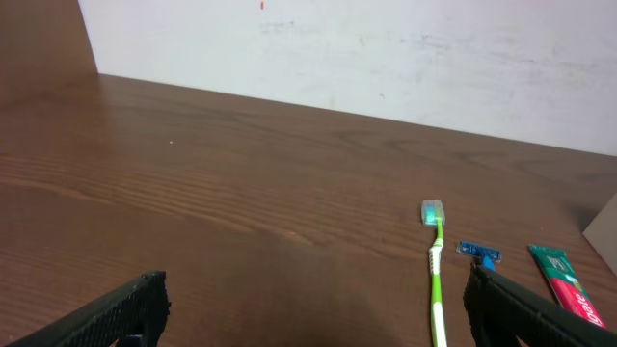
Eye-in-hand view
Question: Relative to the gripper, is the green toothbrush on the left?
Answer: No

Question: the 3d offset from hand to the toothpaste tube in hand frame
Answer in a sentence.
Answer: The fingertips need to go 23.2 cm to the right, 14.5 cm down and 13.0 cm forward.

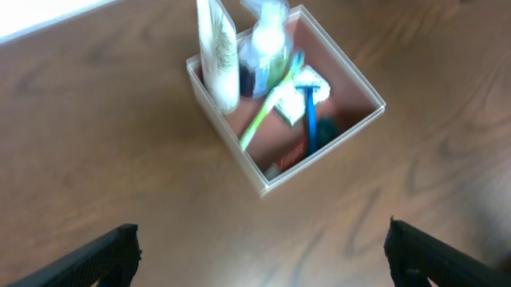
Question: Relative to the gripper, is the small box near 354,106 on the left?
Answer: No

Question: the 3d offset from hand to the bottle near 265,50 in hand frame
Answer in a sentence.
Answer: The fingertips need to go 1.0 cm to the right, 3.6 cm up and 26.4 cm forward.

